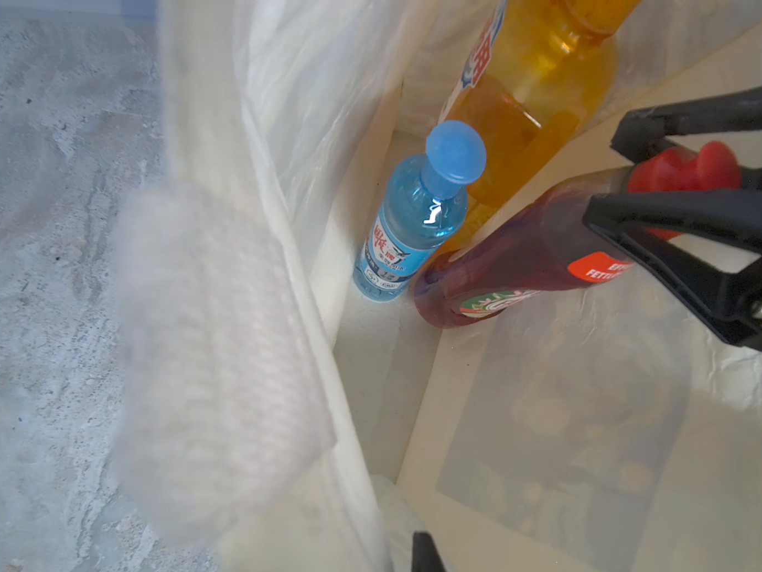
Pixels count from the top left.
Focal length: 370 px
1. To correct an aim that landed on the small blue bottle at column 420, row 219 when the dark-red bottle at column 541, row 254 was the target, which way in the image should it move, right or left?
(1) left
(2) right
(2)
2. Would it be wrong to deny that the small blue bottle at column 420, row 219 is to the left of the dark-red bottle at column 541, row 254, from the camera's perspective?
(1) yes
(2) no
(1)
